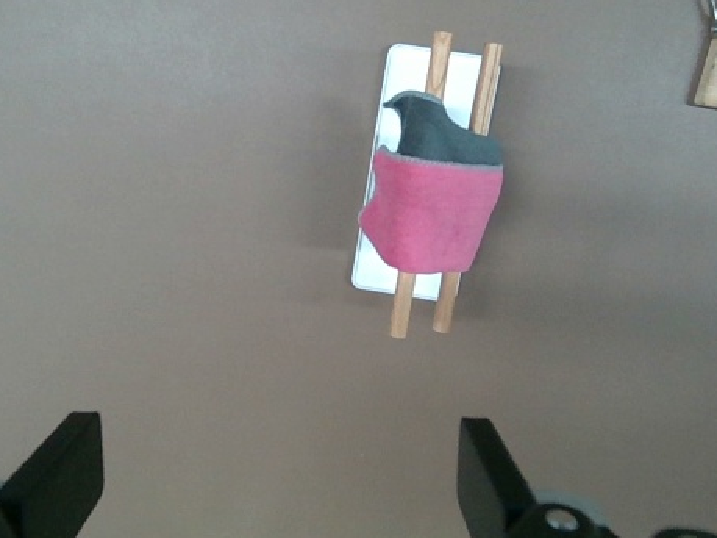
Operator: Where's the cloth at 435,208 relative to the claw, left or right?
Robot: For the cloth at 435,208, it's right.
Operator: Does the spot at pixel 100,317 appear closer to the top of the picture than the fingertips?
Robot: Yes.
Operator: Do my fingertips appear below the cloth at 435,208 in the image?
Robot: Yes.
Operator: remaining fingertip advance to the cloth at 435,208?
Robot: 12.0 inches more.
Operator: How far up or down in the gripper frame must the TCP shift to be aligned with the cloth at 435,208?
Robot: Shift 1.8 inches up.
